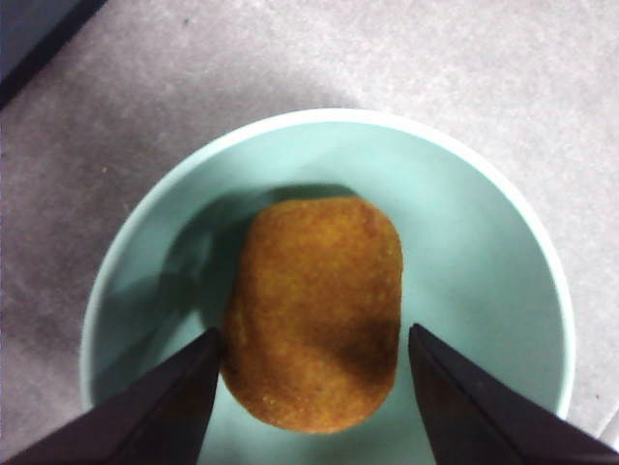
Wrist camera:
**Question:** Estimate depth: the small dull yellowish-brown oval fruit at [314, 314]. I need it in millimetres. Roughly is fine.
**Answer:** 113 millimeters

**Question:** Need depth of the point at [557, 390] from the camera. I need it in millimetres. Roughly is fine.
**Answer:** 113 millimeters

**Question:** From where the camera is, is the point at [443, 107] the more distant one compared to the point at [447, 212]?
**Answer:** yes

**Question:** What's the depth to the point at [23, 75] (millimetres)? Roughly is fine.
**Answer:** 147 millimeters

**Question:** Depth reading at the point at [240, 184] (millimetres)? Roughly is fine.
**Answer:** 129 millimeters

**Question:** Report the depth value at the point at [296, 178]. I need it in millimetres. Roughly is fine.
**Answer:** 139 millimeters

